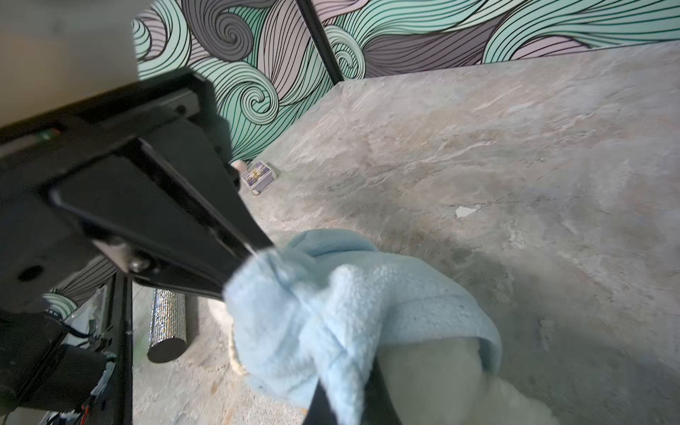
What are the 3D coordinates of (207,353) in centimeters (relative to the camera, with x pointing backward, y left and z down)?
(-29.0, 17.3, 16.5)

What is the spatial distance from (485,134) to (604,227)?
6.68 inches

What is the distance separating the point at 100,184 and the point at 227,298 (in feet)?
0.163

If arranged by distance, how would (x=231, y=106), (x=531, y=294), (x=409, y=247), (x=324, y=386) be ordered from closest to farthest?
1. (x=324, y=386)
2. (x=531, y=294)
3. (x=409, y=247)
4. (x=231, y=106)

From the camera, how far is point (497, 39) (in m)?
0.439

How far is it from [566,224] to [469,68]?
1.176 feet

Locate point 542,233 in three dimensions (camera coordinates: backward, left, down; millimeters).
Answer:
(-212, -170, 21)

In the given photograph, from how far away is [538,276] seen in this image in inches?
7.58

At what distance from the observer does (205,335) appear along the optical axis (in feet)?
1.016

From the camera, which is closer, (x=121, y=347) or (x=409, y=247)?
(x=409, y=247)

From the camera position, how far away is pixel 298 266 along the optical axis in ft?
0.291

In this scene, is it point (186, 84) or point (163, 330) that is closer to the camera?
point (186, 84)

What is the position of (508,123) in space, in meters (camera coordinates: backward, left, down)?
(-0.317, -0.210, -0.106)

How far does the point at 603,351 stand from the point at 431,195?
7.30 inches

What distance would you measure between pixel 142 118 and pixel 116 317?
52.7cm

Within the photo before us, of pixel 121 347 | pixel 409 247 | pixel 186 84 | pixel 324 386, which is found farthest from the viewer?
pixel 121 347

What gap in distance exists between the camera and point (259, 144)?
69.1cm

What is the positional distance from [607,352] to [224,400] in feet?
1.050

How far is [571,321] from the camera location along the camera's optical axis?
0.549ft

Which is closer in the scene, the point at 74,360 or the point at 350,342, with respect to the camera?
the point at 350,342

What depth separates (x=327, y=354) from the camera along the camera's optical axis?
0.068 m

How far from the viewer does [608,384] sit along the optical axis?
5.60 inches

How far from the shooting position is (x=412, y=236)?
0.883 feet
